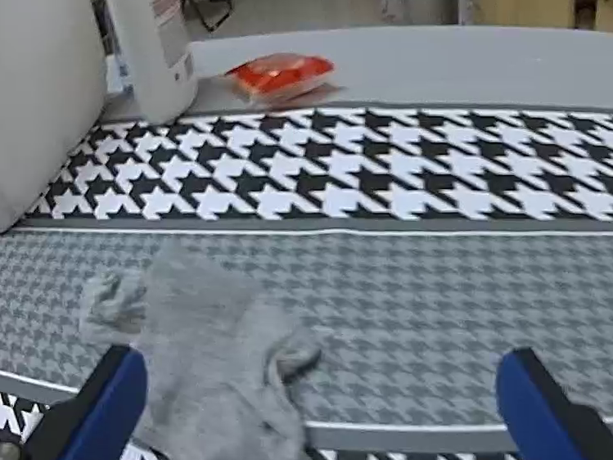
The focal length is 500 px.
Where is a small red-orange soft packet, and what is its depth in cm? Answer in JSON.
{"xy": [276, 78], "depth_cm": 34.7}
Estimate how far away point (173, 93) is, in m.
0.355
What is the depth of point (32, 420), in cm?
18.0
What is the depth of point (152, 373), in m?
0.179
